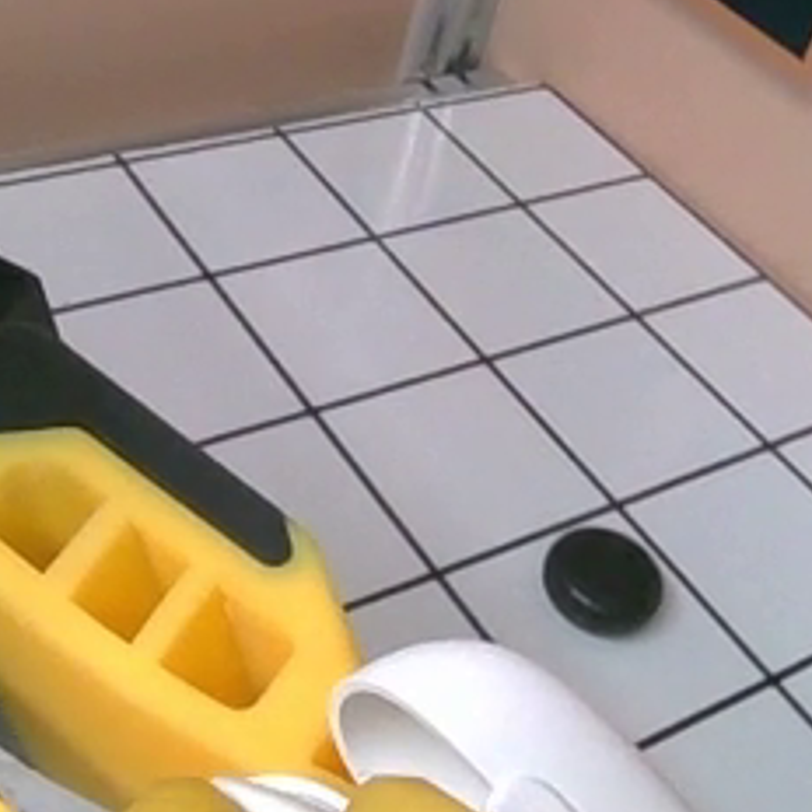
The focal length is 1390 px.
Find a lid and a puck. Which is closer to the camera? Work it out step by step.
Lid: pixel (551, 768), depth ≈ 10.5 cm
Puck: pixel (600, 579), depth ≈ 55.9 cm
Compare the depths: 10.5 < 55.9
Answer: lid
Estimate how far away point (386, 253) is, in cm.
72.2
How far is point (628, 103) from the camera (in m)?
0.826
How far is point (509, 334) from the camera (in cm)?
68.9
